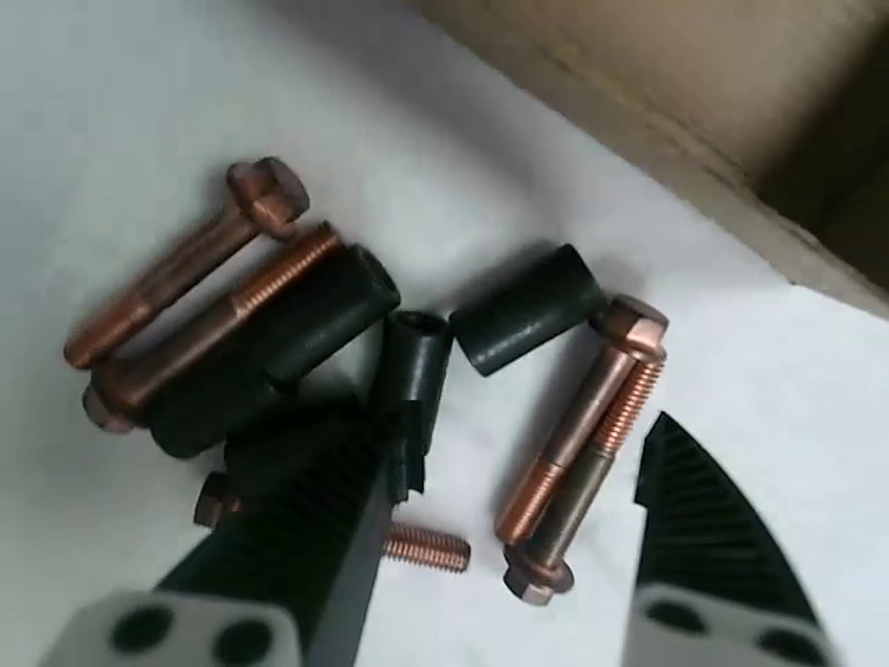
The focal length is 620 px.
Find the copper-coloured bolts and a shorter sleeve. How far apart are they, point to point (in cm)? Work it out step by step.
Copper-coloured bolts: at (578, 417), depth ≈ 15.3 cm
Shorter sleeve: at (528, 309), depth ≈ 13.7 cm
Gap across the image ≈ 2.9 cm
Depth gap = 15.3 - 13.7 = 1.6 cm
Total distance = √(gap across the image² + depth gap²) = √(2.9² + 1.6²) = 3.3 cm
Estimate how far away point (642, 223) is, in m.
0.147
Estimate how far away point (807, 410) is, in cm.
16.1
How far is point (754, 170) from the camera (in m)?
0.141
